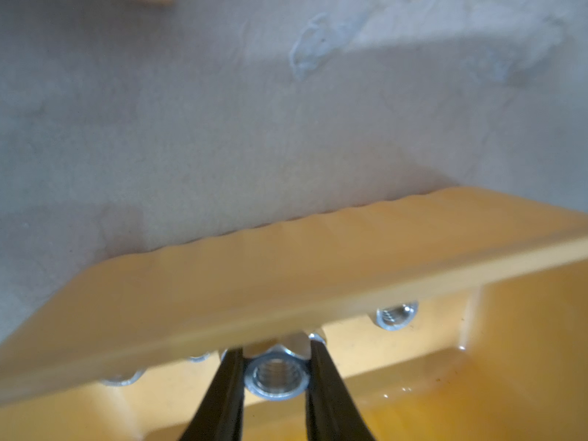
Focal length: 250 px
Order the hex nut at (275, 376) and point (527, 361) by distance to the camera: which is closest?

the hex nut at (275, 376)

Depth of point (248, 212) from the viewer (millimeters)? No need to be exact.

105 millimeters

Calculate the distance from point (471, 86) to the hex nut at (275, 376). Report lengths in millimeters. No need to be exact.

131 millimeters

Measure how much further back point (464, 162) is relative to point (67, 157). Report lengths in millimeters. No need to be exact.

39 millimeters

